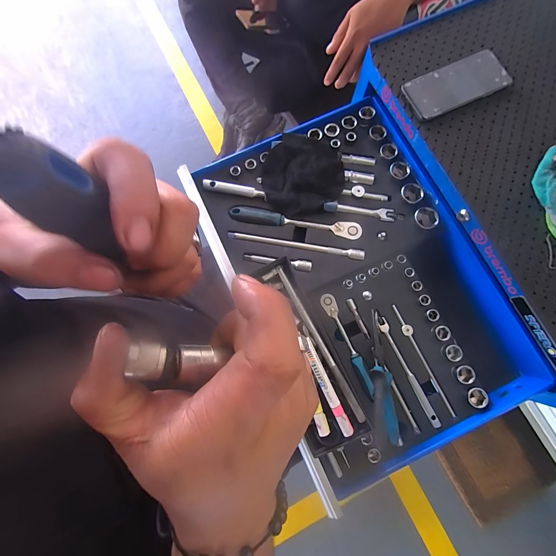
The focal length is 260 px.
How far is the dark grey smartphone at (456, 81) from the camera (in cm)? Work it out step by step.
Opposite edges: (410, 105), (503, 66)
True size parallel to the image plane: about 16.4 cm
Size in the image = sqrt((503 - 410)^2 + (105 - 66)^2) = 101 px
Depth = focal length * true size / size in the image = 260 * 16.4 / 101 = 42.2 cm
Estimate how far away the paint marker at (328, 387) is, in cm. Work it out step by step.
Opposite edges: (302, 336), (350, 436)
True size parallel to the image plane: about 15.4 cm
Size in the image = sqrt((350 - 302)^2 + (436 - 336)^2) = 111 px
Depth = focal length * true size / size in the image = 260 * 15.4 / 111 = 36.1 cm
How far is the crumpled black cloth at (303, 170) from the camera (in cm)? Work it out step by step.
Opposite edges: (294, 133), (294, 218)
True size parallel to the image plane: about 15.9 cm
Size in the image = 218 - 133 = 85 px
Depth = focal length * true size / size in the image = 260 * 15.9 / 85 = 48.6 cm
